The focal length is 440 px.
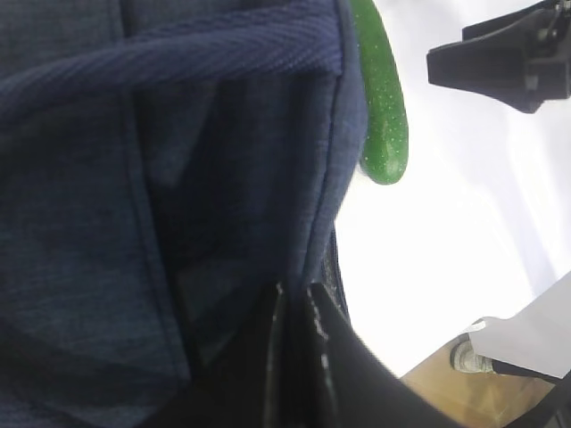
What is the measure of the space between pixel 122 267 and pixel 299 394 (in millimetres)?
54

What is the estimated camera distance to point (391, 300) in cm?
33.0

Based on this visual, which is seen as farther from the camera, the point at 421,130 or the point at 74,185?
the point at 421,130

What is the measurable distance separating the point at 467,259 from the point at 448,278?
26 mm

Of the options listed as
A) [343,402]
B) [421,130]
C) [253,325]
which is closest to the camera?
[343,402]

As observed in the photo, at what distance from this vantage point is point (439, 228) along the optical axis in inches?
13.61

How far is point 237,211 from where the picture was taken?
12.3 cm

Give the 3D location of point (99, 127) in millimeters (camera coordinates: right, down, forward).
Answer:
(-46, -18, 110)

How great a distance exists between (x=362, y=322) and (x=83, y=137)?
0.840ft

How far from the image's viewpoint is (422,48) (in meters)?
0.315

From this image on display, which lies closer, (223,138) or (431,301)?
(223,138)

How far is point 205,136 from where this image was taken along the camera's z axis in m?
0.121

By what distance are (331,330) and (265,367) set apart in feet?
0.067

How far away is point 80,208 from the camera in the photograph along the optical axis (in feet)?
0.368

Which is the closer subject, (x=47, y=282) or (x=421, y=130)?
(x=47, y=282)

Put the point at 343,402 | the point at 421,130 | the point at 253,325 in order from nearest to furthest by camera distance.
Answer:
the point at 343,402 < the point at 253,325 < the point at 421,130

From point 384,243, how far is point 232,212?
0.715 ft

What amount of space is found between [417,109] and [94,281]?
265 mm

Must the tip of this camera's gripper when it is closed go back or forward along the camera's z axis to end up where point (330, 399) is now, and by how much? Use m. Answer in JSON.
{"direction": "back", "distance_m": 0.047}

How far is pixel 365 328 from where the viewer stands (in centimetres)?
32.0

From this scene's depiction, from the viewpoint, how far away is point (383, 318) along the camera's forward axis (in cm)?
32.8

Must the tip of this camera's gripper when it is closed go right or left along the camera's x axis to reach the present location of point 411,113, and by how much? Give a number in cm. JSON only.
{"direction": "right", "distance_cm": 8.8}

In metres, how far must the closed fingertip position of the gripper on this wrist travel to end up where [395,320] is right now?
0.236

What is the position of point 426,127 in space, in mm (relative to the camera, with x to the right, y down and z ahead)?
(104, -54, 325)

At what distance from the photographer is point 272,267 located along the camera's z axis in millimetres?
119

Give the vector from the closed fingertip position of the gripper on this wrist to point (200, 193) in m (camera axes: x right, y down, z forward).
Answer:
(-0.026, -0.034, 0.001)

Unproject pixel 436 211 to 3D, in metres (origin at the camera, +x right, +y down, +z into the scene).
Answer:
(0.117, 0.009, 0.343)
